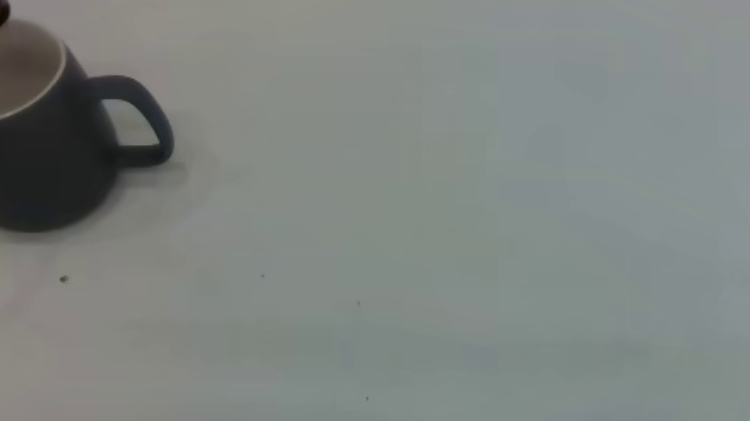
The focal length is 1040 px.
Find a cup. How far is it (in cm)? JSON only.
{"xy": [40, 156], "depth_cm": 54.5}
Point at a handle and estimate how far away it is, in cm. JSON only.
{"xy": [112, 88], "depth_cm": 56.5}
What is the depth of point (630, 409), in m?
0.533
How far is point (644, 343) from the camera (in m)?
0.554
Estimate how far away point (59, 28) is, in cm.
68.4
